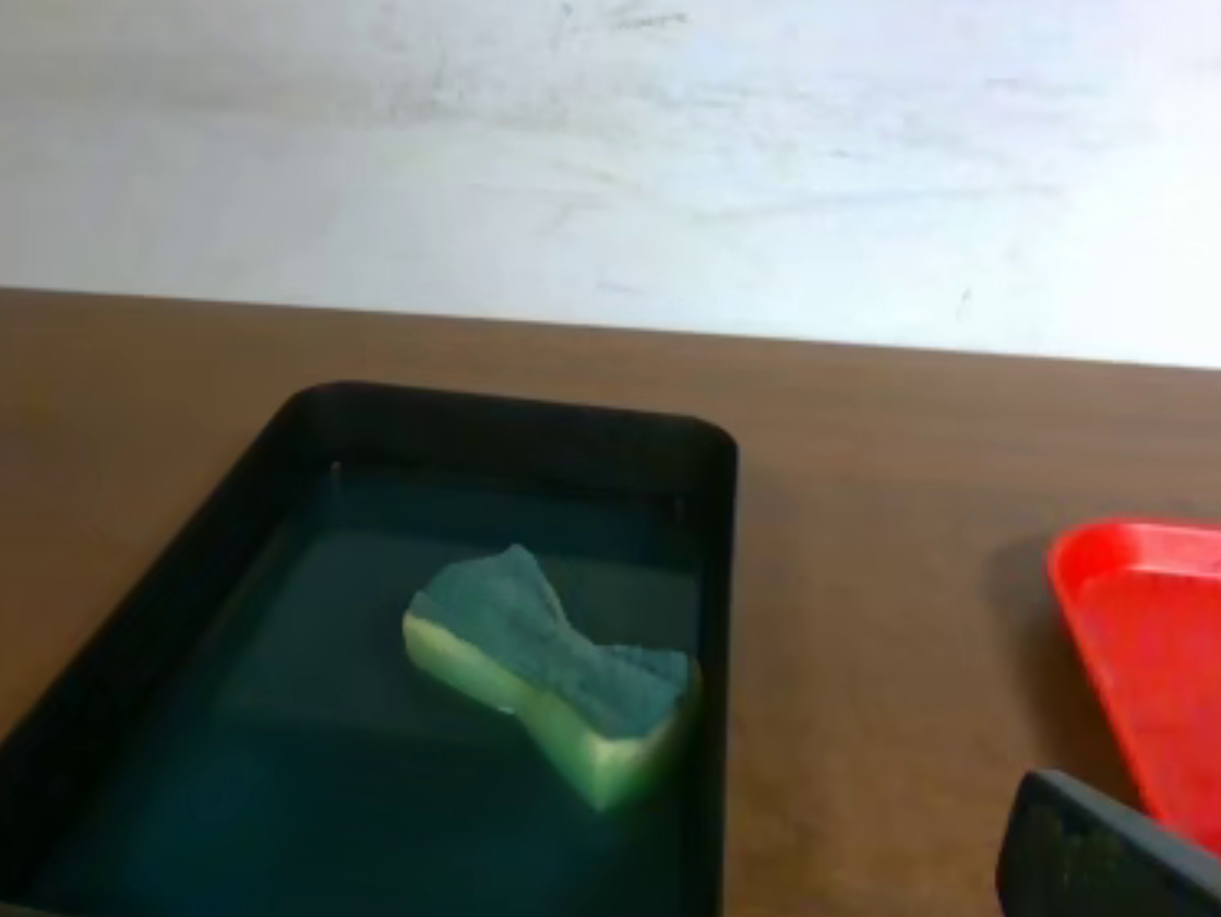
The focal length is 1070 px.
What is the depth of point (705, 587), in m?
0.401
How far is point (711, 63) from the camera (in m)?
0.540
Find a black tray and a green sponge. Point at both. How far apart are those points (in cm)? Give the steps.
Black tray: pixel (263, 833), depth ≈ 30.6 cm
Green sponge: pixel (597, 699), depth ≈ 31.7 cm
Gap across the image ≈ 10.4 cm
Depth gap = 31.7 − 30.6 = 1.1 cm
Straight-line distance = √(gap across the image² + depth gap²) = √(10.4² + 1.1²) = 10.5 cm
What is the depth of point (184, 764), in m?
0.330
